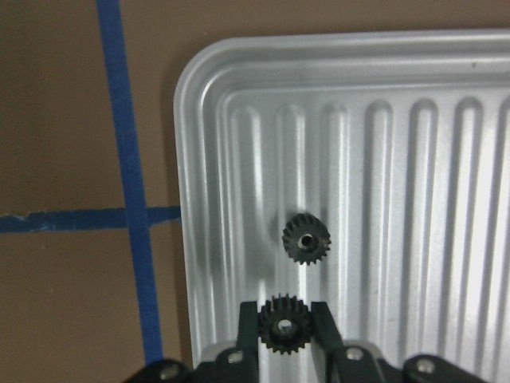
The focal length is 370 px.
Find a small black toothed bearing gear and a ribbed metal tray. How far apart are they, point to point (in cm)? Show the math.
Small black toothed bearing gear: pixel (307, 242), depth ≈ 17.2 cm
Ribbed metal tray: pixel (376, 133), depth ≈ 16.9 cm
Gap across the image ≈ 5.9 cm
Depth gap = 17.2 - 16.9 = 0.3 cm
Total distance = √(gap across the image² + depth gap²) = √(5.9² + 0.3²) = 5.9 cm
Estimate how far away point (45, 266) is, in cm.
18.3
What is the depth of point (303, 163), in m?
0.172
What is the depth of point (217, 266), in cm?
18.1
